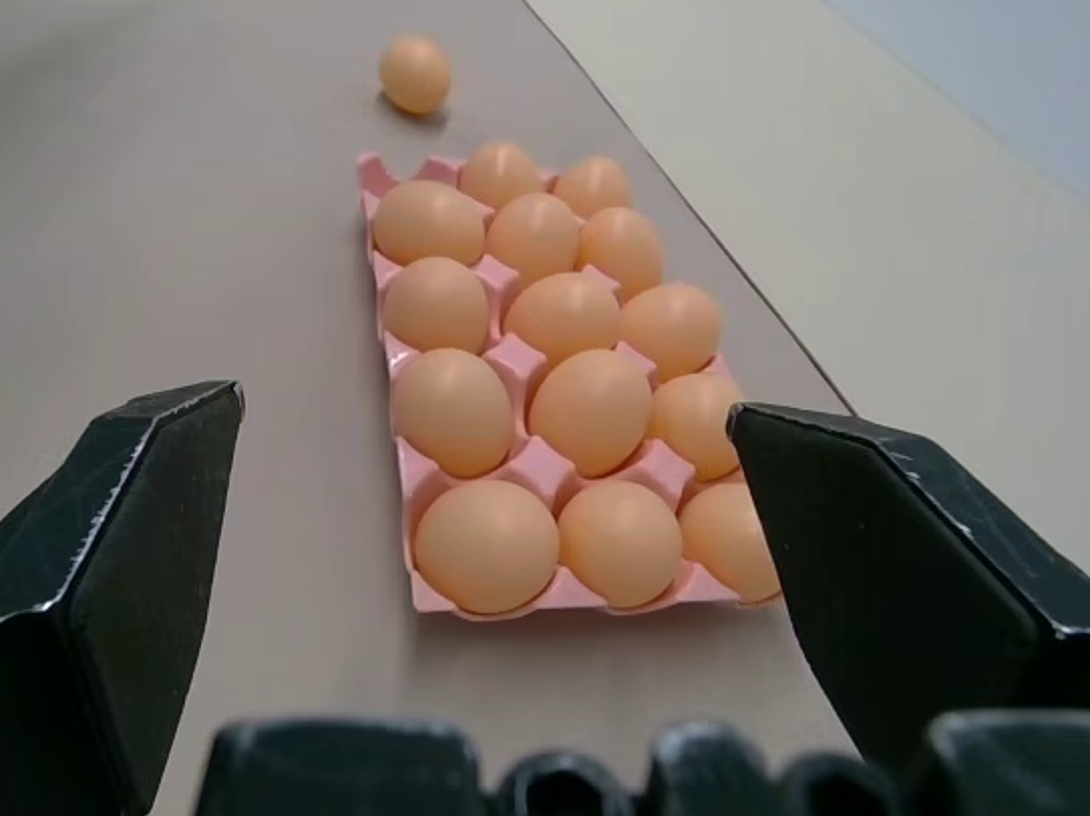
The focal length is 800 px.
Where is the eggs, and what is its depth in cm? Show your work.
Pixel: (487, 543)
Endpoints: (431, 502), (545, 588)
Span in pixels = √((545 - 431)² + (588 - 502)²) = 143 px
Real span ≈ 4.2 cm
Depth = focal length · real span / span in pixels = 800 · 4.2 / 143 = 23.5 cm
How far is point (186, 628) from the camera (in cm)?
7.9
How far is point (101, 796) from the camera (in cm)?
6.5
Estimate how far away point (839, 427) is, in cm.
8.2
